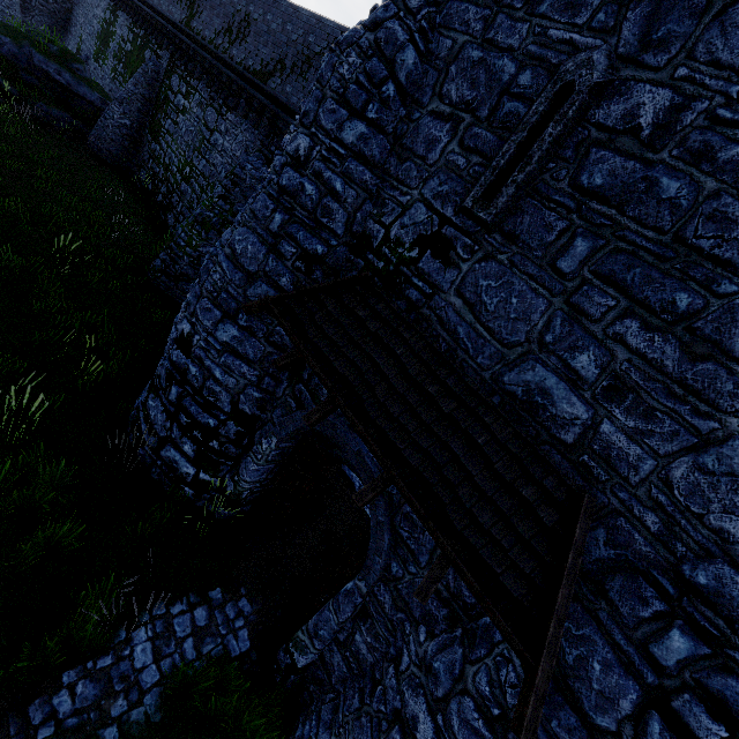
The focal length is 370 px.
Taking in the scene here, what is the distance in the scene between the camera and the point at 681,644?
10.8ft

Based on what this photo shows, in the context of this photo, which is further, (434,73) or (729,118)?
(434,73)

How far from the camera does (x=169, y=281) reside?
13555 millimetres

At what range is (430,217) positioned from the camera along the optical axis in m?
5.46

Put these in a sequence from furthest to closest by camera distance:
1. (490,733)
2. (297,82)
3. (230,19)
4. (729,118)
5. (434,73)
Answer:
(230,19) > (297,82) > (434,73) > (490,733) > (729,118)

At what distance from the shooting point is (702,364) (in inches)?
139

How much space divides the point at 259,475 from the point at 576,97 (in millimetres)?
7925

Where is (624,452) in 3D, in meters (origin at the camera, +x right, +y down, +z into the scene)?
(2.68, 0.87, 3.89)

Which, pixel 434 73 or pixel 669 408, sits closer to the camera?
pixel 669 408

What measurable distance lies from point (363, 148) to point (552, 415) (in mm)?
4953

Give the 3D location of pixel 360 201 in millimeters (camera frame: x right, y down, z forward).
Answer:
(-145, -2808, 6176)

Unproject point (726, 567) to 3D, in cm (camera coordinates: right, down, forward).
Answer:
(323, 179, 334)

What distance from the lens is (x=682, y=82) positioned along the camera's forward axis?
373 centimetres

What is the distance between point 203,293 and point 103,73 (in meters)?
30.3

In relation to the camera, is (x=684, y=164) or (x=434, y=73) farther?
(x=434, y=73)

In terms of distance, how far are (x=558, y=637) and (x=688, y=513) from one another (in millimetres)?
1726

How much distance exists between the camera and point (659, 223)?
379 cm

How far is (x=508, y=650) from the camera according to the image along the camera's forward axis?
4.25 meters

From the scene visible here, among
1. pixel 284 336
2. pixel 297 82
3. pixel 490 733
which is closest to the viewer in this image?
pixel 490 733

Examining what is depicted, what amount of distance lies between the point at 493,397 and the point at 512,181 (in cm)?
273

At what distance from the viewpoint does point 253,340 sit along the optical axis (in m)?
7.11

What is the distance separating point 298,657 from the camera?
6.43 m

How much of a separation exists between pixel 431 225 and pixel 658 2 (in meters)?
3.16
